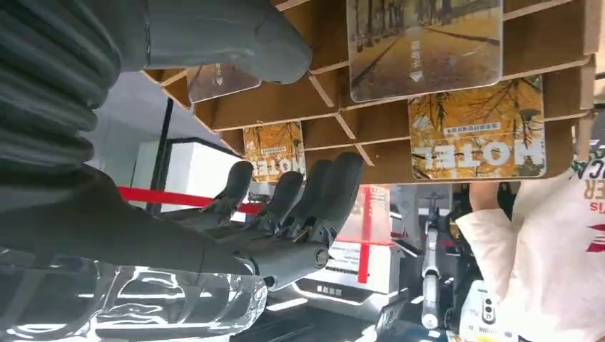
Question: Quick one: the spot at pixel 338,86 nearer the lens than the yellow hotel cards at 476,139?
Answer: No

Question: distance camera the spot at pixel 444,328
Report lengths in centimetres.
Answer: 190.7 cm

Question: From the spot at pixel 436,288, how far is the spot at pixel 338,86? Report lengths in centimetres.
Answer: 215.8 cm

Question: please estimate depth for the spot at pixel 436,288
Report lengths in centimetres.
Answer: 198.6 cm

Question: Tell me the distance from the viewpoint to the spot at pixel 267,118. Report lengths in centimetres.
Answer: 19.3 cm

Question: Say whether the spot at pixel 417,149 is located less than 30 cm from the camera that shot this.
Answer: Yes

